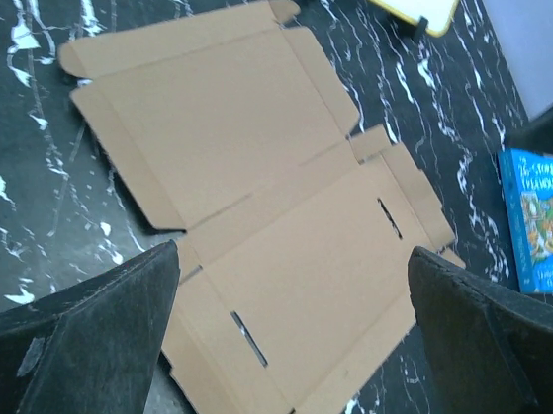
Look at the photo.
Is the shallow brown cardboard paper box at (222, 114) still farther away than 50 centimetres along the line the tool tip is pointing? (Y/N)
N.

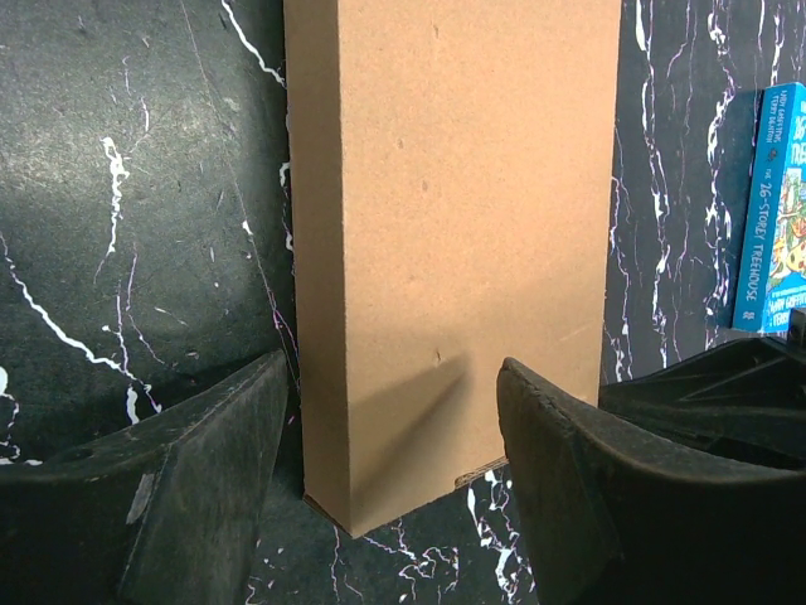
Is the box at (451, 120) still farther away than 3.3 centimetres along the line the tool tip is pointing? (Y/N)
Y.

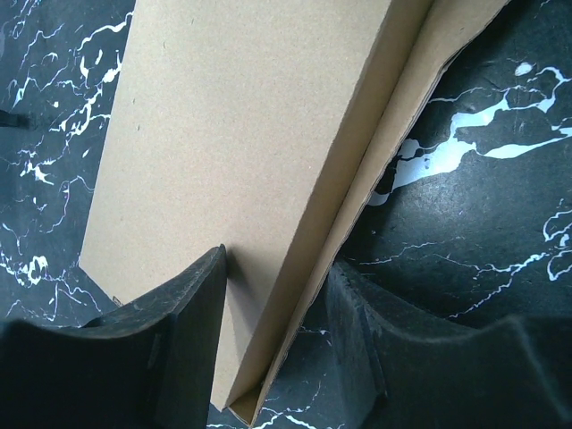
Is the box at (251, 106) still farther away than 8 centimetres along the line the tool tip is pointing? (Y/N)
N.

